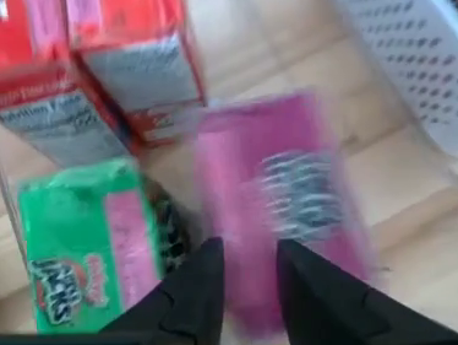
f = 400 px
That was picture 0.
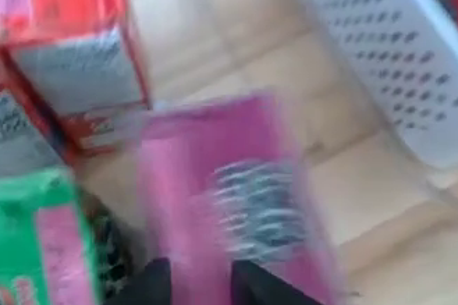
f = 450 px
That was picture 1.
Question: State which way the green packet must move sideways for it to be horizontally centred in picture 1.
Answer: right

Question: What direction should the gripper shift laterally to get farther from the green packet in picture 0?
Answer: right

